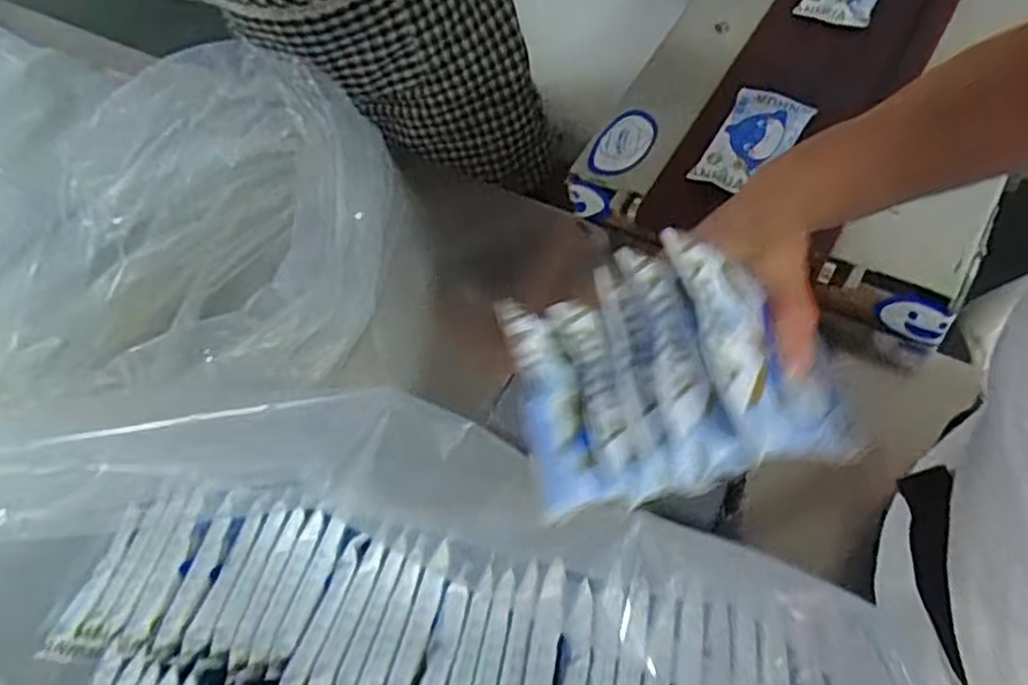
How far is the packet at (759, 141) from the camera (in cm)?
75.8
